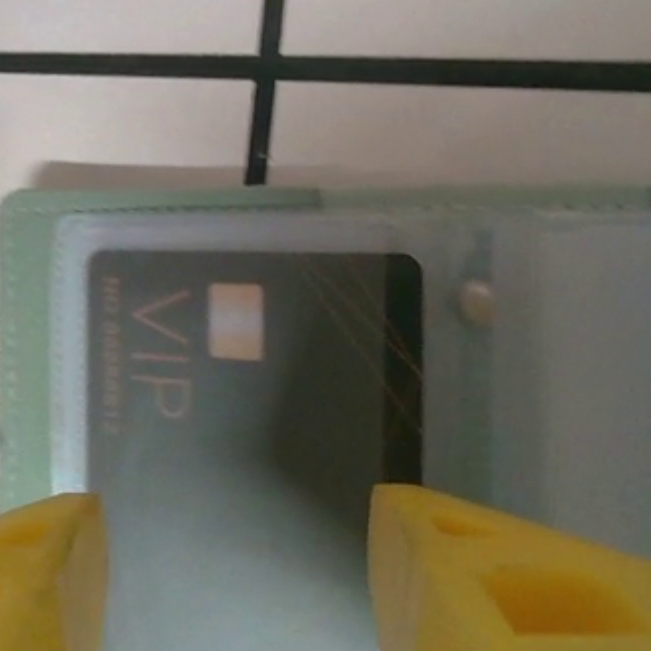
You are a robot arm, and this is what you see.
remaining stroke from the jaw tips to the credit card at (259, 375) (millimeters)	26
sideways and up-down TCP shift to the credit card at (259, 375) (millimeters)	right: 4, up: 3
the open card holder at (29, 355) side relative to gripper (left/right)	left
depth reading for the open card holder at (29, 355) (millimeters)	142
